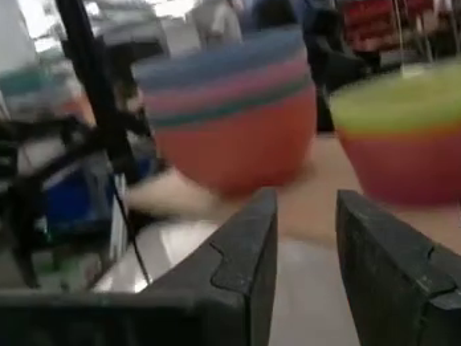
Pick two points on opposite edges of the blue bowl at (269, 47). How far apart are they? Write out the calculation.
Physical size ~ 14.2 cm
Opposite edges: (136, 82), (302, 41)
Apparent size = sqrt((302 - 136)**2 + (82 - 41)**2) = 171 px
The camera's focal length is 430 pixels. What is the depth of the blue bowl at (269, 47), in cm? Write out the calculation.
Distance from the camera = focal length * physical size / apparent size = 430 * 14.2 / 171 = 35.7 cm
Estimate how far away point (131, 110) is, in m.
0.78
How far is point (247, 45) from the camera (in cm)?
34.0
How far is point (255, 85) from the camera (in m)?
0.34
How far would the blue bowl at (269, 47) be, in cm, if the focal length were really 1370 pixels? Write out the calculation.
Distance from the camera = focal length * physical size / apparent size = 1370 * 14.2 / 171 = 113.8 cm
